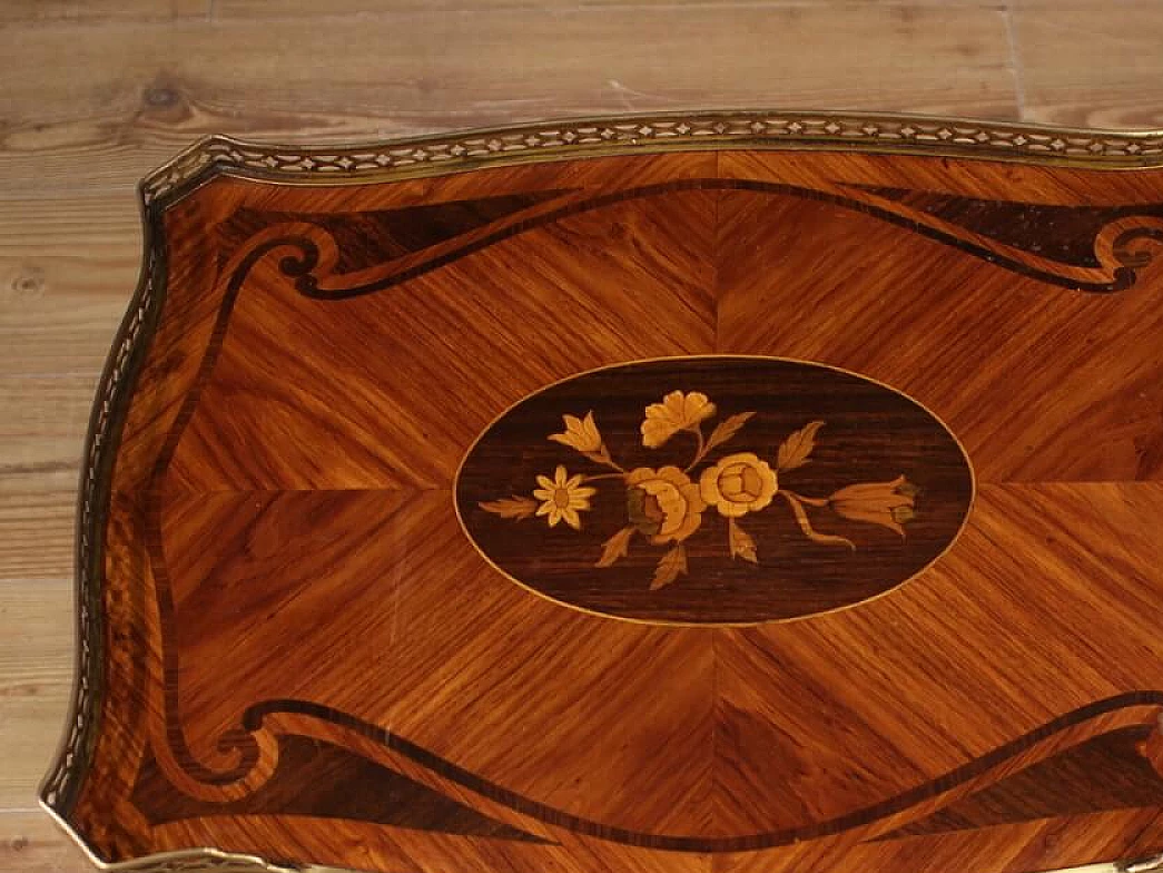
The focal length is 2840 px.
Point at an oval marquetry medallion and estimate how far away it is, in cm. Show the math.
Position in the image: (716, 489)
Edge pixels: (454, 493), (972, 484)
Size in the image = √((972 - 454)² + (493 - 484)²) = 518 px
Physical size ≈ 25.2 cm
Depth = focal length × physical size / size in the image = 2840 × 25.2 / 518 = 138.2 cm
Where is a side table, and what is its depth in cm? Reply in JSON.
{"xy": [721, 621], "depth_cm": 133.9}
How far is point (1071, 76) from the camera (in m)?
2.196
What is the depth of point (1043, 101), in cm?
217.5
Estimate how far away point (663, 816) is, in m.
1.275
